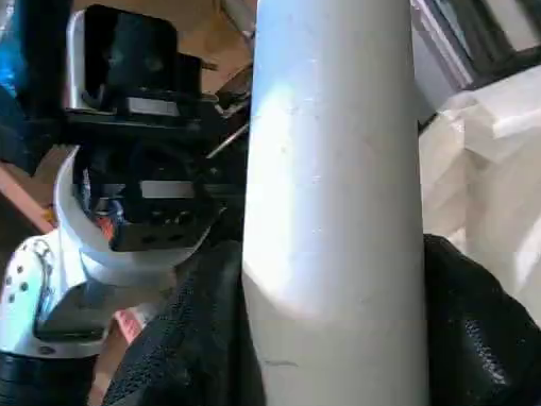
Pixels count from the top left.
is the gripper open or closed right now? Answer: it's hard to say for sure, since the big pale tube hides the space between the dark fingers.
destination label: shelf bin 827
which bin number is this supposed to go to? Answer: bin 827
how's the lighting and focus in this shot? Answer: the picture is a bit soft and grainy, with a bright glare on one side and darker shadows elsewhere.
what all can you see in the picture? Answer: there's a smooth whitish cylinder, dark gripper parts, a white and black robotic mechanism, some crinkled pale material and brownish surfaces behind.
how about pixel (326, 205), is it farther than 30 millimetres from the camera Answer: yes
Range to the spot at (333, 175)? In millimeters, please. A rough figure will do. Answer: About 82 millimetres from the camera.
